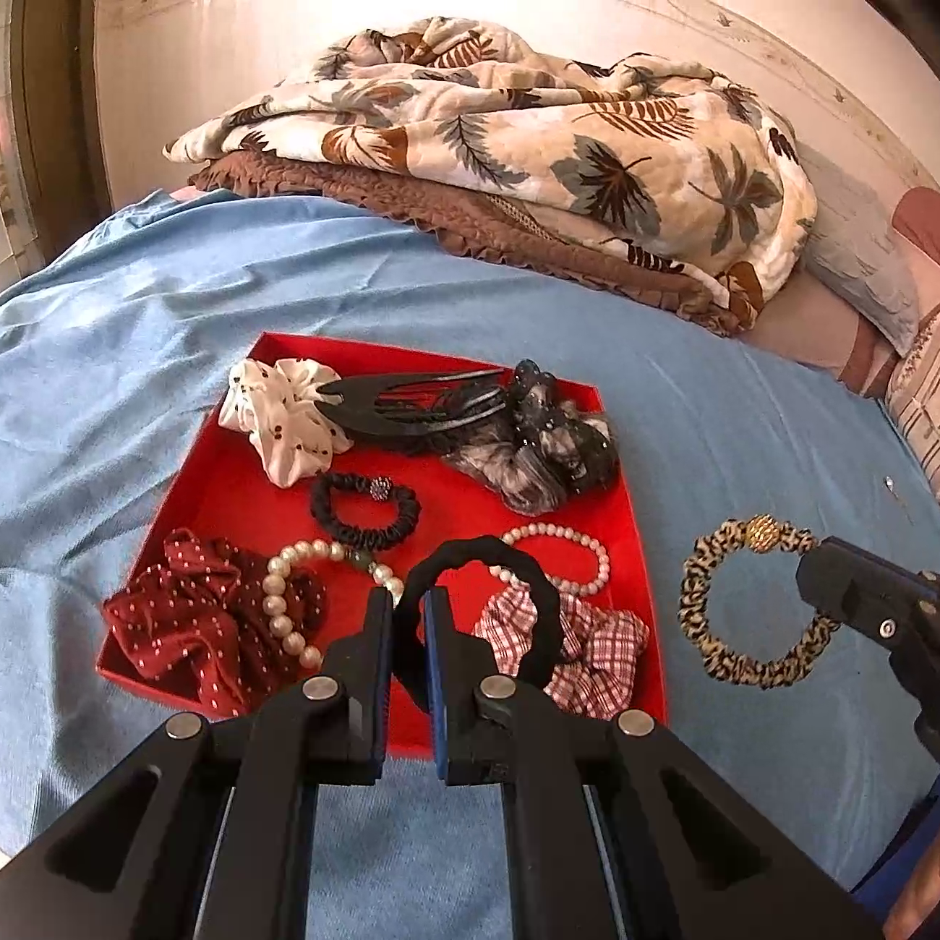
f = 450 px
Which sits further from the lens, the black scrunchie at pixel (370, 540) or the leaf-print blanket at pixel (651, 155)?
the leaf-print blanket
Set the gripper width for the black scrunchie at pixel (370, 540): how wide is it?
0.054 metres
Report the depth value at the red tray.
0.228 metres
